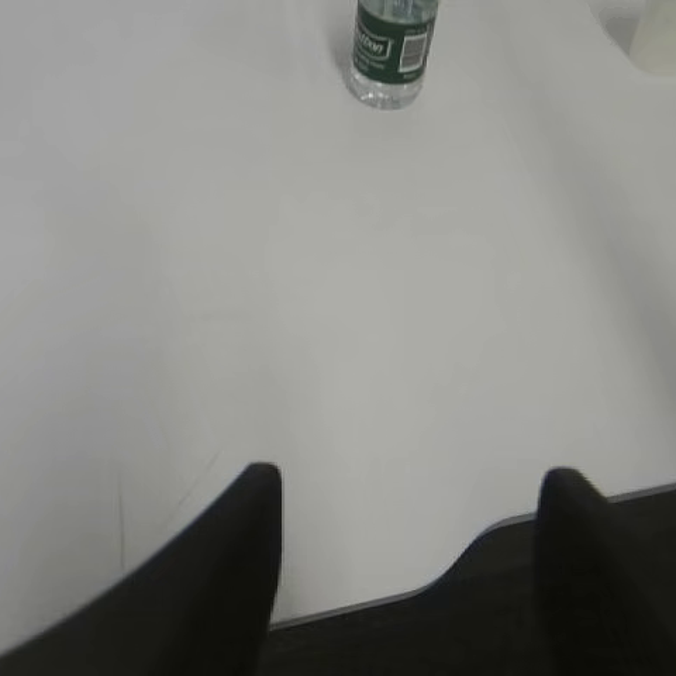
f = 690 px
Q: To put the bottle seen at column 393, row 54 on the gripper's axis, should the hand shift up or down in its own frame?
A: Shift up.
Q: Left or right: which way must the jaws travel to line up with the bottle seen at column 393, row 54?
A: Hmm, left.
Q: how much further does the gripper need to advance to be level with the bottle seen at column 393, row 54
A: Estimated 41 centimeters.
